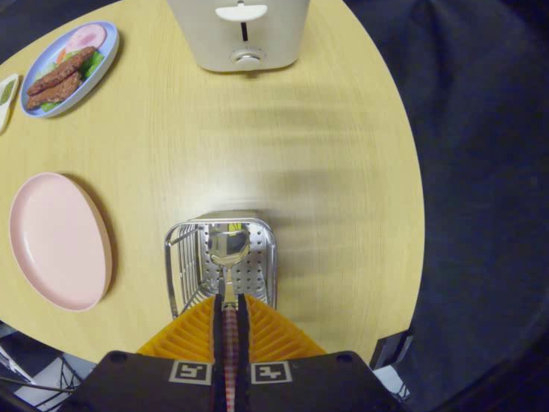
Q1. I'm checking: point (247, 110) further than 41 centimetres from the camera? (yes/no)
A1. no

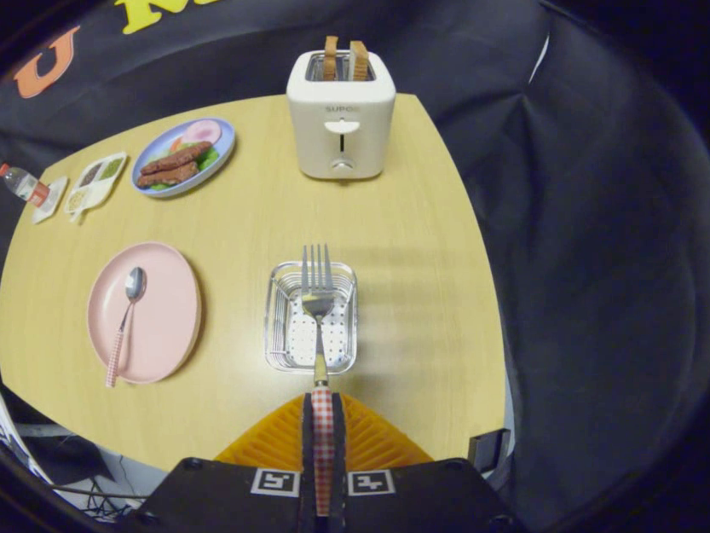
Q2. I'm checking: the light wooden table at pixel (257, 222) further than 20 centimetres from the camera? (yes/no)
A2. yes

